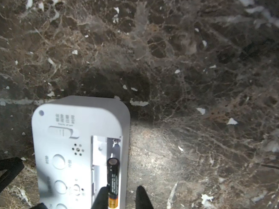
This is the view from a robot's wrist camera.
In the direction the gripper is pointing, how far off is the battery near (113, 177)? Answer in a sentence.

In the pointing direction, the distance still to close between the jaws and the battery near (113, 177) is 0.6 inches.

